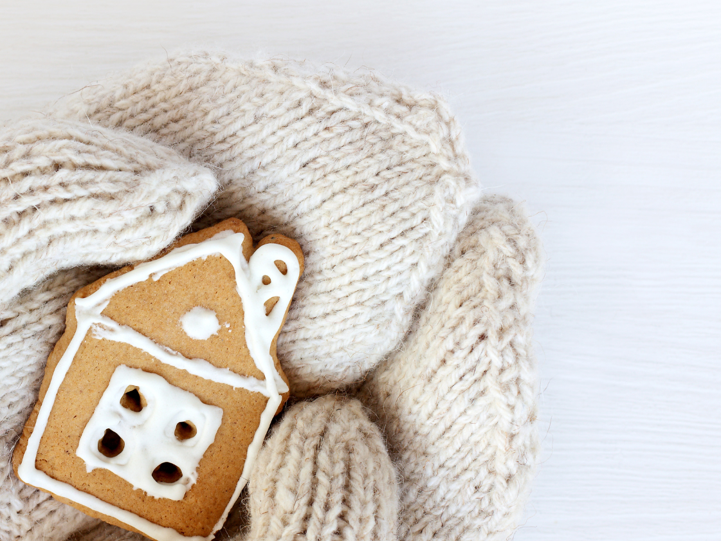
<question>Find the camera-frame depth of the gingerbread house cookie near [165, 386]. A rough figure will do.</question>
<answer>27 cm.</answer>
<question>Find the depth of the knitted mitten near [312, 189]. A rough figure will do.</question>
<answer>26 cm.</answer>
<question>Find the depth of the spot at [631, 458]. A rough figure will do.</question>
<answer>33 cm.</answer>
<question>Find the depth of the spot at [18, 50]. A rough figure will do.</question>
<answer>32 cm.</answer>
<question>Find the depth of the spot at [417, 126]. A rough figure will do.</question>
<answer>26 cm.</answer>
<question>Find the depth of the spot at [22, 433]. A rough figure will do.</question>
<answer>27 cm.</answer>
